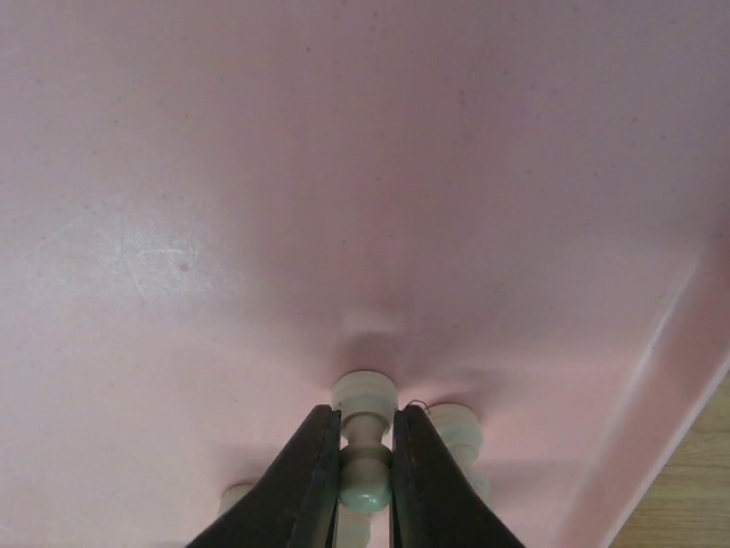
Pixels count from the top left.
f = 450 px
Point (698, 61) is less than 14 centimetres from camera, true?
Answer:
yes
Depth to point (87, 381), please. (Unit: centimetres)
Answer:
10.1 centimetres
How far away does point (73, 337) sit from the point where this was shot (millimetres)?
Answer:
94 millimetres
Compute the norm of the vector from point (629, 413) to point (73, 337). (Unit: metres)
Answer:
0.132 metres
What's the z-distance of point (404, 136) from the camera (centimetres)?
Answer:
7.6 centimetres
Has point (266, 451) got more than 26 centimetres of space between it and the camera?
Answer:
no
